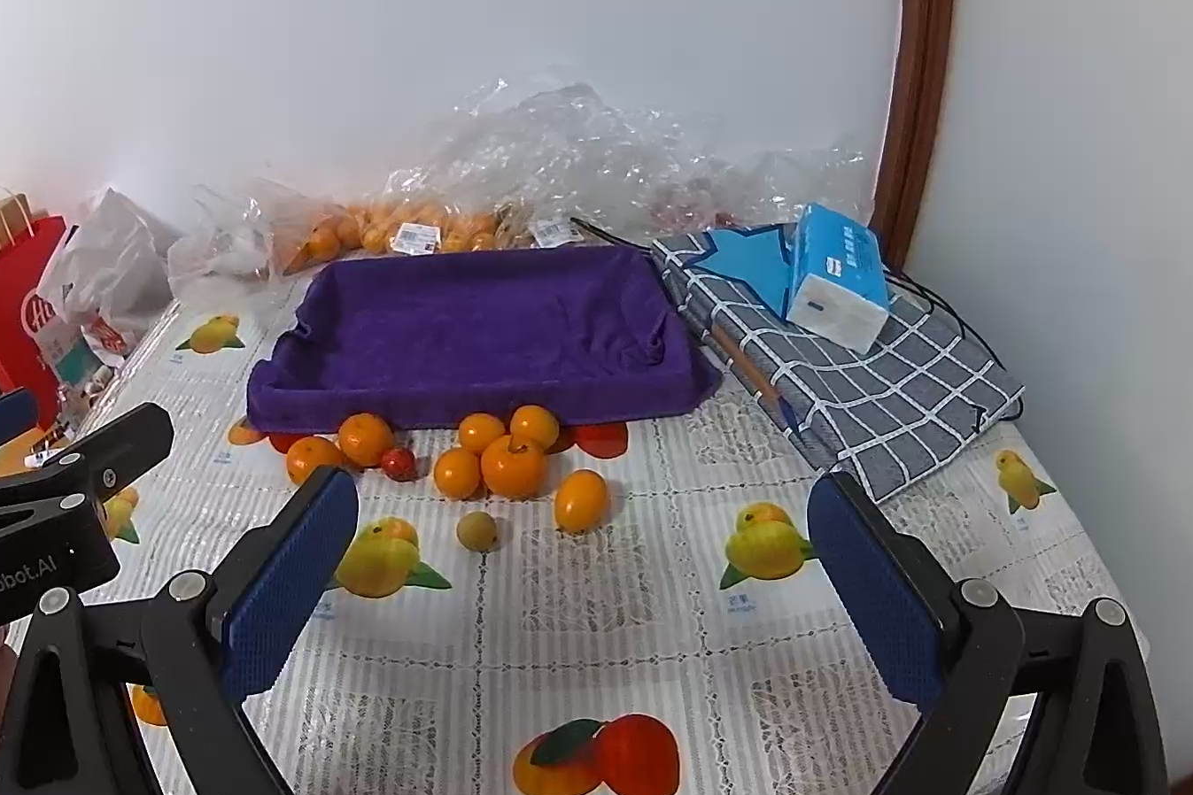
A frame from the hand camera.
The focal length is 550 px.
Question: If the blue tissue pack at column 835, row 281 and the small red fruit at column 397, row 460 were packed in a box in reverse order from how the photo shows them, which side would the blue tissue pack be on, right or left?
Answer: left

Question: If the photo is flipped horizontally, on which side of the small red fruit at column 397, row 460 would the blue tissue pack appear: right or left?
Answer: left

Question: When handing tools across in bottom-to-top image order, which of the blue tissue pack or the oval orange fruit at column 515, row 468 passes over last?
Answer: the blue tissue pack

